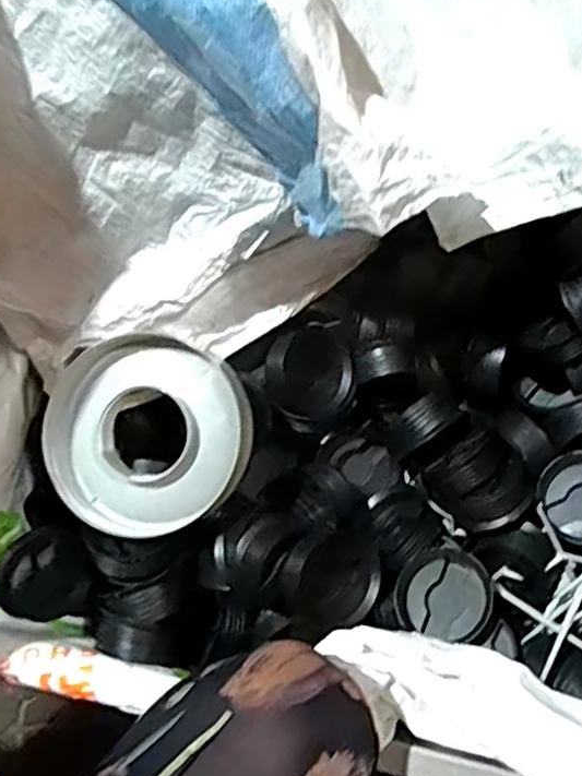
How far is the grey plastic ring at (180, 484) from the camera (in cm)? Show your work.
Edges: (40, 436), (253, 436)
Physical span ≈ 17.0 cm
Span in pixels = 253 - 40 = 213 px
Focal length ≈ 680 px
Depth = focal length × physical span / span in pixels = 680 × 17.0 / 213 = 54.3 cm
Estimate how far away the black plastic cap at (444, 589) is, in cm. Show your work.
Edges: (393, 595), (494, 595)
Physical span ≈ 8.2 cm
Span in pixels = 494 - 393 = 101 px
Depth = focal length × physical span / span in pixels = 680 × 8.2 / 101 = 55.2 cm
